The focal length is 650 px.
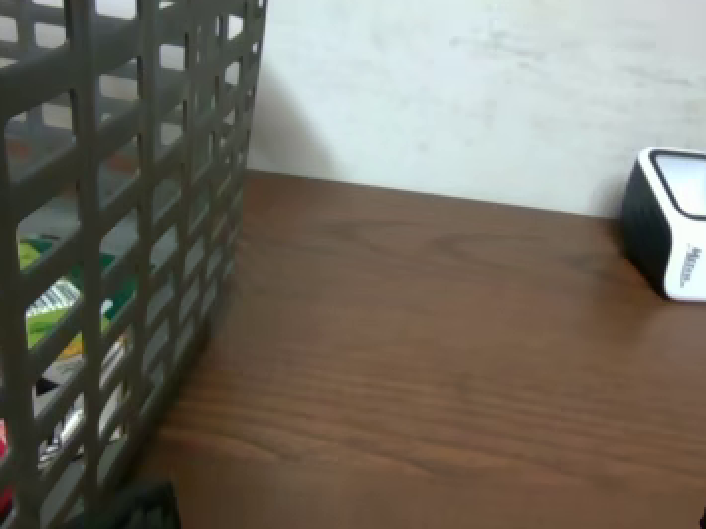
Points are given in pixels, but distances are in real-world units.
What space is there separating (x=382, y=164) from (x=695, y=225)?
28.0cm

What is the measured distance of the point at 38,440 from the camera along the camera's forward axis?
0.615 ft

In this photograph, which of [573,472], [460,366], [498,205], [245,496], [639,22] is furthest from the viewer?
[498,205]

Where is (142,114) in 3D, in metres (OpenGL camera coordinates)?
(-0.062, 0.045, -0.204)

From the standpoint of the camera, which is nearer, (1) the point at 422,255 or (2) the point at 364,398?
(2) the point at 364,398

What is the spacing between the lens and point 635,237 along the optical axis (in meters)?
0.53

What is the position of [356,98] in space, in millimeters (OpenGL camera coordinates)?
(6, 146, -580)

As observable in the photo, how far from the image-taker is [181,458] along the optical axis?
0.32m

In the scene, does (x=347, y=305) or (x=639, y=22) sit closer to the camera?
(x=347, y=305)

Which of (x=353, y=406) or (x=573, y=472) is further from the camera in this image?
(x=353, y=406)

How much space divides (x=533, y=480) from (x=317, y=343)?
0.507 ft

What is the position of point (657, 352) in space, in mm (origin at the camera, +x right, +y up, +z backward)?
(211, -61, -423)

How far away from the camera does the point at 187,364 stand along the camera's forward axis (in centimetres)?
37.5

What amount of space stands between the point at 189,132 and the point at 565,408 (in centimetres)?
25.5

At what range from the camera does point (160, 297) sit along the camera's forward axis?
0.27 meters

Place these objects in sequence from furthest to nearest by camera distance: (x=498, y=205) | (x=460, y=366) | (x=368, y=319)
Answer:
(x=498, y=205) → (x=368, y=319) → (x=460, y=366)

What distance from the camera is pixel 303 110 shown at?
1.936 feet

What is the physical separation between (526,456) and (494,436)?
2.0cm

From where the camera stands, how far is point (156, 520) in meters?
0.09

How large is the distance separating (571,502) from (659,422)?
0.10 m

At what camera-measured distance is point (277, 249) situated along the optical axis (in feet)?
1.63

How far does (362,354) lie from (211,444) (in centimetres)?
10.9

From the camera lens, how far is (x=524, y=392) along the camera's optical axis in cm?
37.6
